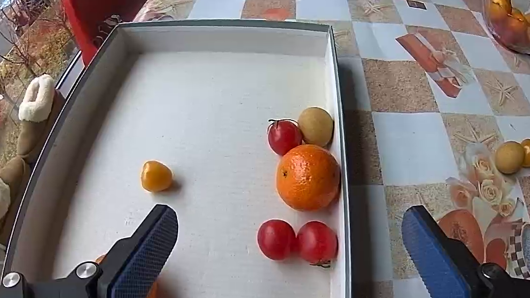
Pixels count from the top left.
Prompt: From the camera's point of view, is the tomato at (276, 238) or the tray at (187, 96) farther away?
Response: tray

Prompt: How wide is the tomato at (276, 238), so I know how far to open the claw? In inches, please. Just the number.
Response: 0.8

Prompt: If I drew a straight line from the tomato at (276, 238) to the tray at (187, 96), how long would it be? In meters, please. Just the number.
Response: 0.142

